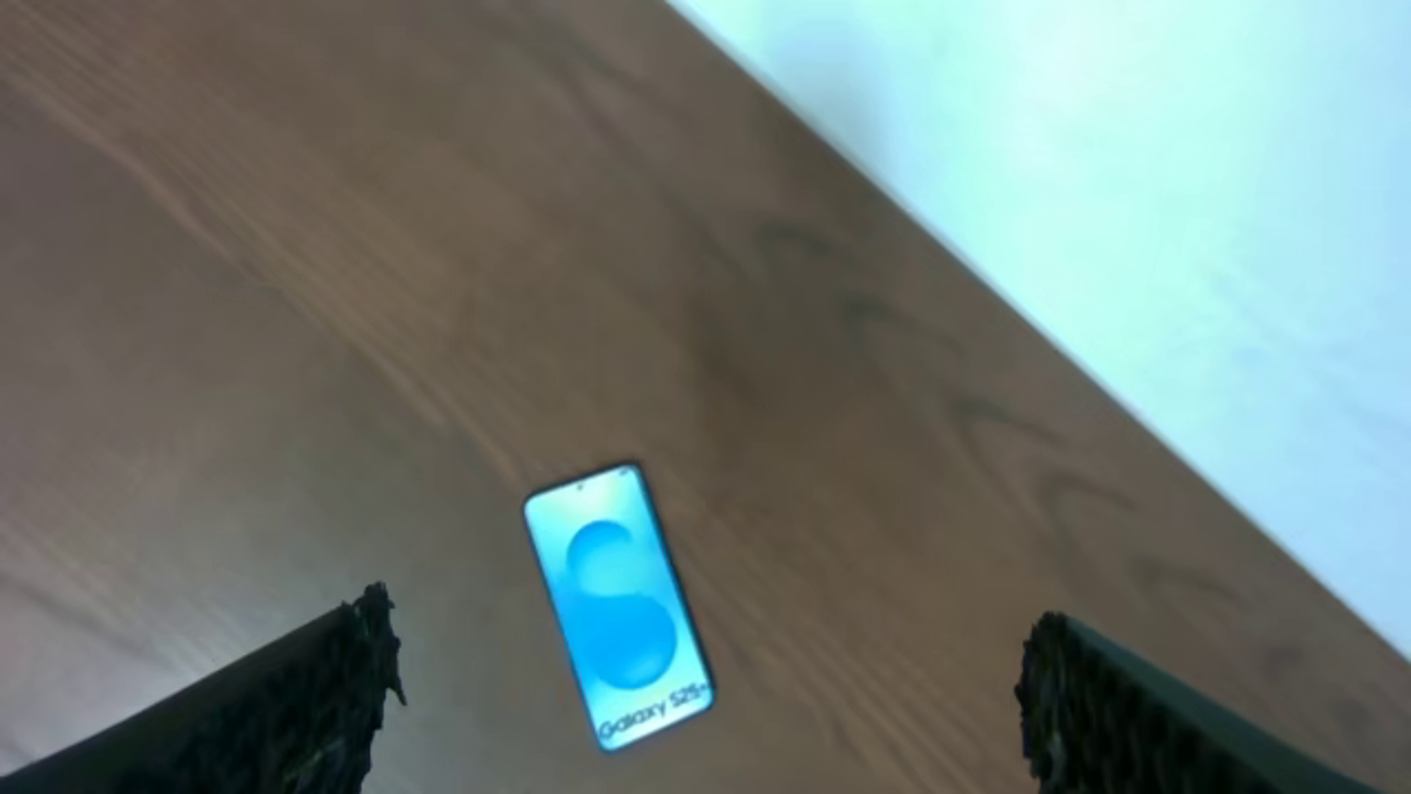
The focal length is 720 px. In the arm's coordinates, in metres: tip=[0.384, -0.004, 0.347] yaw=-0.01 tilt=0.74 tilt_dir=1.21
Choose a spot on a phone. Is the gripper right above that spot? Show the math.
Phone: pixel (589, 517)
Spot straight below the gripper: (526, 584)
Offset right in the image ≈ 0.036 m
Offset up in the image ≈ 0.040 m
Image right, in the arm's axes = (cos(yaw), sin(yaw)) = (cos(-0.01), sin(-0.01)) = (1.000, -0.010)
Image up, in the arm's axes = (-sin(yaw), cos(yaw)) = (0.010, 1.000)
Move = offset right × image right + offset up × image up = 0.036 × (1.000, -0.010) + 0.040 × (0.010, 1.000) = (0.036, 0.040) m
New position = tip + move = (0.384, -0.004) + (0.036, 0.040) = (0.420, 0.036) m
Distance to move = √(0.036² + 0.040²) = 0.054 m
Lined up (within 0.02 m)? 0.054 ≥ 0.02, so no
